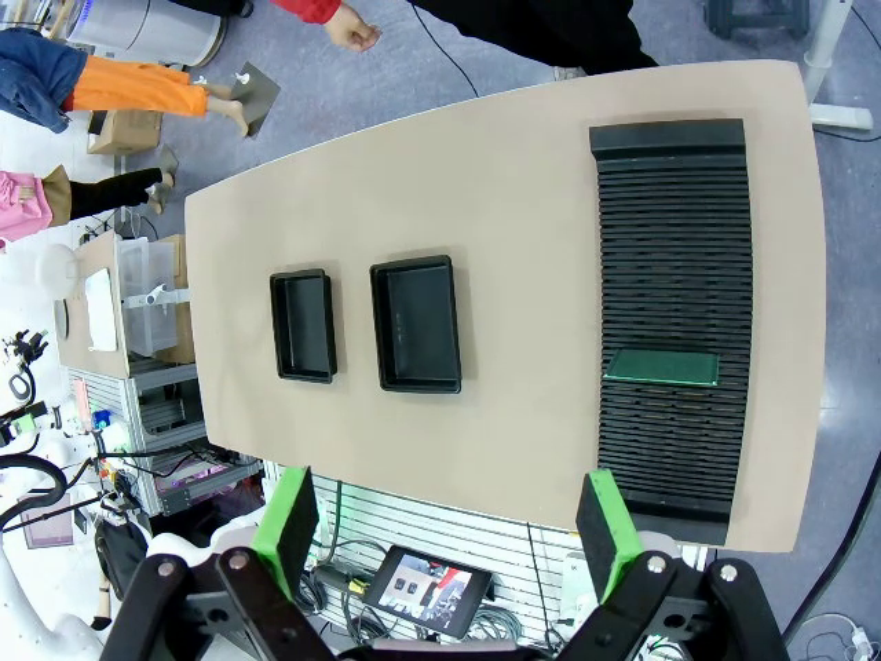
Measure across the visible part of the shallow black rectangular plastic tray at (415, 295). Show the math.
Real span ≈ 12.3 cm
Edges: (376, 330), (456, 323)
Apparent span = √((456 − 376)² + (330 − 323)²) = 80 px
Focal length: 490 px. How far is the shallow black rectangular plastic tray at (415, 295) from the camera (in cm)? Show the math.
Distance from the camera = focal length × real span ÷ apparent span = 490 × 12.3 ÷ 80 = 75.3 cm
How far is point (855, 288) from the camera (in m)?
1.038
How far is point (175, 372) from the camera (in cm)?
194.2
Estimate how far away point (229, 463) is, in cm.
233.4
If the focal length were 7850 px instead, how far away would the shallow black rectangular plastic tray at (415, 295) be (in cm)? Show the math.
Distance from the camera = focal length × real span ÷ apparent span = 7850 × 12.3 ÷ 80 = 1206.9 cm
